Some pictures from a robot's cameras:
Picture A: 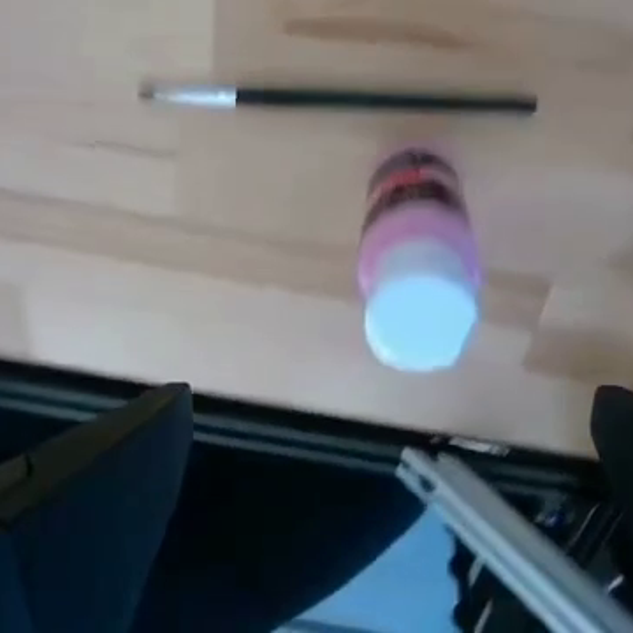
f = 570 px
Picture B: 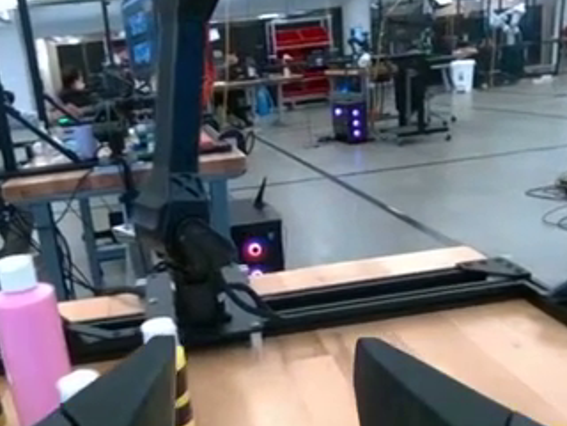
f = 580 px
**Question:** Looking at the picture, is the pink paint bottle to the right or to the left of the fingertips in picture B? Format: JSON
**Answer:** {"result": "left"}

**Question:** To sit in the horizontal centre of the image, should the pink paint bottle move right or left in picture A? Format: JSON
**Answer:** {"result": "left"}

